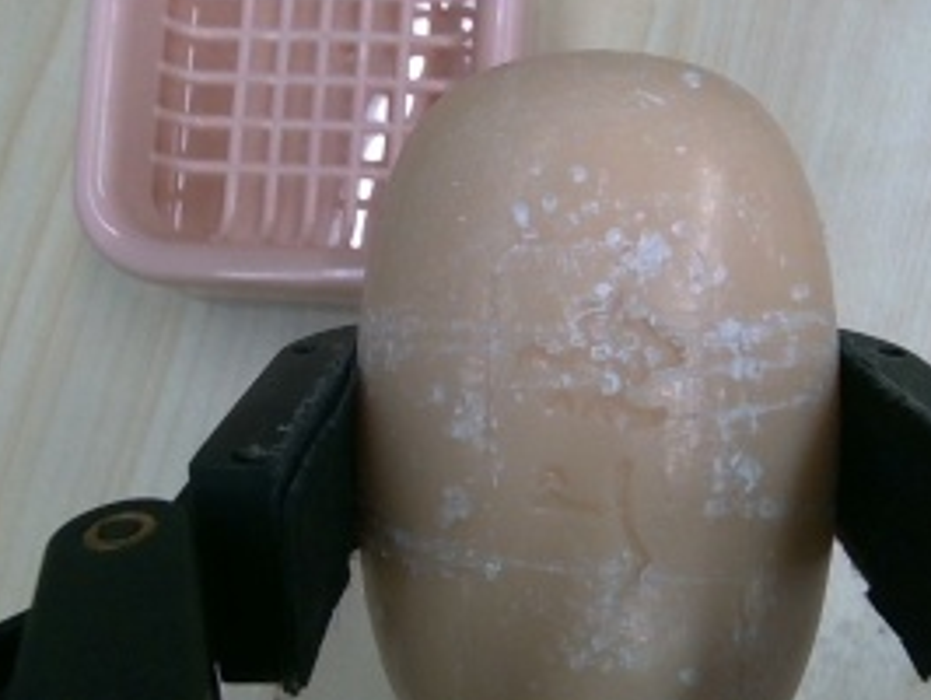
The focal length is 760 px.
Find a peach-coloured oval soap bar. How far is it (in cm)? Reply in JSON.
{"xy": [600, 316], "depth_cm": 7.3}
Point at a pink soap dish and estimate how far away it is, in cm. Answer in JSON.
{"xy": [292, 26], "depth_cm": 16.4}
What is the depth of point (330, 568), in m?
0.079
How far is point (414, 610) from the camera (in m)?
0.079
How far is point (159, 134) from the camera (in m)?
0.158
